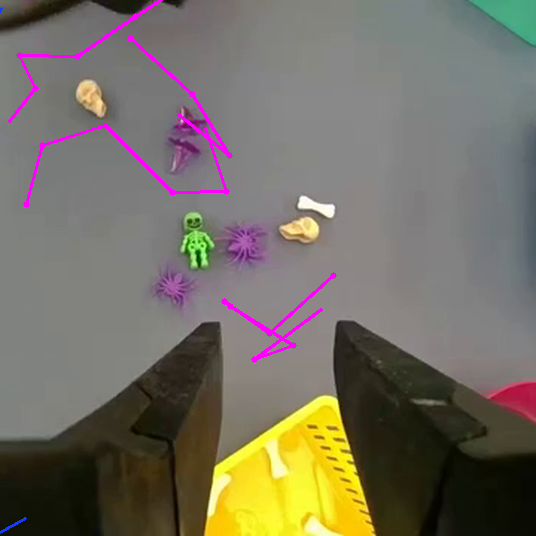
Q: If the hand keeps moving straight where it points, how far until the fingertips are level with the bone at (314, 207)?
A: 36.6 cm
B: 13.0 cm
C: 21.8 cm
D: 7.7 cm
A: C
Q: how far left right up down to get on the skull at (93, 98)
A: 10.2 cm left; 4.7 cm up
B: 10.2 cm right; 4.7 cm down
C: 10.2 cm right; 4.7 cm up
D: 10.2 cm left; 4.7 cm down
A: A
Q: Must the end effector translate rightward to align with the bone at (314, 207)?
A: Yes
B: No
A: A
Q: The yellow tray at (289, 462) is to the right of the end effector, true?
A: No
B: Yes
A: B
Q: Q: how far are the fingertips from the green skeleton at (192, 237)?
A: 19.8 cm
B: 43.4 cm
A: A
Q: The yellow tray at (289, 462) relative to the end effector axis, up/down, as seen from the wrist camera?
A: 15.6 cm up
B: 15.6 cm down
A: B
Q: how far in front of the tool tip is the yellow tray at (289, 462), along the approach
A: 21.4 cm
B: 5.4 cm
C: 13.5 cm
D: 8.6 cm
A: C
